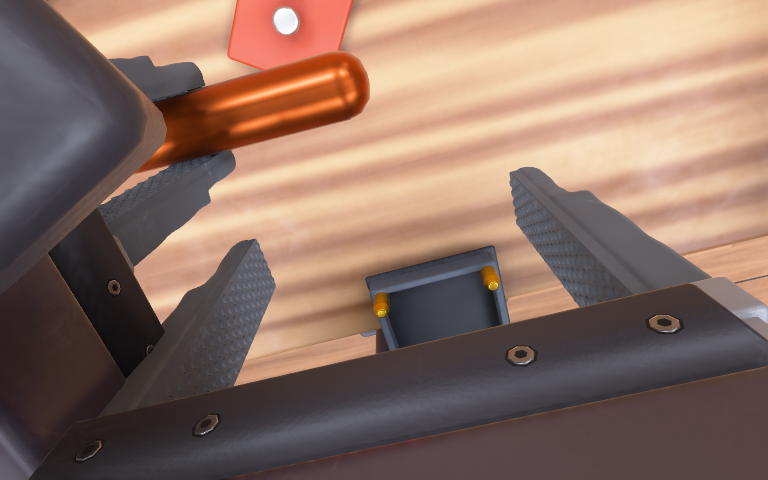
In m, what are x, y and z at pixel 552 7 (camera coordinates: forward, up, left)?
(0.372, 0.193, -0.140)

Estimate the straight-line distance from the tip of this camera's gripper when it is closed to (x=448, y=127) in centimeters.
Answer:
25.6

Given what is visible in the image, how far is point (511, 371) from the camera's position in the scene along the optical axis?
64 mm

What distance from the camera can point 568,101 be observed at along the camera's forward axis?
1.326ft

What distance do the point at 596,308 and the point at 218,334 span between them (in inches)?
4.25

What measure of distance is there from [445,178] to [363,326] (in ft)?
0.633

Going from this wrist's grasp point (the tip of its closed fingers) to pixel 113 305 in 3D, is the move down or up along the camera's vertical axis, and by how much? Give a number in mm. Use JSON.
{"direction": "down", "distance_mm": 20}

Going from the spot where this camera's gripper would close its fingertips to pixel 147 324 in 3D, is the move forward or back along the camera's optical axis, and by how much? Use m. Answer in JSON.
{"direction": "back", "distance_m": 0.064}

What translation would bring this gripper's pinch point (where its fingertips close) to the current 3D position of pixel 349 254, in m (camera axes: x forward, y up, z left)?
(0.284, -0.019, 0.037)

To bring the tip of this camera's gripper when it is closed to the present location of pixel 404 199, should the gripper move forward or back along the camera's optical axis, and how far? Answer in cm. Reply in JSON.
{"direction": "forward", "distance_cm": 25.8}

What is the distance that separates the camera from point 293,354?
1.505 m

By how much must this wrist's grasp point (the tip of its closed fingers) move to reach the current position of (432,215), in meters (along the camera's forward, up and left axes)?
(0.265, 0.021, -0.048)

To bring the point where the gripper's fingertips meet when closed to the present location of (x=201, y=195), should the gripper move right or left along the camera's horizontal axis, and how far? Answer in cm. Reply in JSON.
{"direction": "left", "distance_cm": 7.5}

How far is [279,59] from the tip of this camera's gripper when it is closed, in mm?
263

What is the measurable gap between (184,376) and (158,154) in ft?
0.378

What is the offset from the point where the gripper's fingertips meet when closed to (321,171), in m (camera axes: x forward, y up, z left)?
(0.246, 0.062, 0.061)

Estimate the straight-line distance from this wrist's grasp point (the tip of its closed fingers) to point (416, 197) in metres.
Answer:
0.262

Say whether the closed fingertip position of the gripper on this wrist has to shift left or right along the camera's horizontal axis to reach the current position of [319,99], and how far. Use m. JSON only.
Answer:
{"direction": "left", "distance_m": 0.027}

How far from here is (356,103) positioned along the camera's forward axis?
0.181m

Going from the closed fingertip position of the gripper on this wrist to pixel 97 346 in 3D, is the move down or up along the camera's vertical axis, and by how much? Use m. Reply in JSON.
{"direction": "down", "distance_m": 0.028}
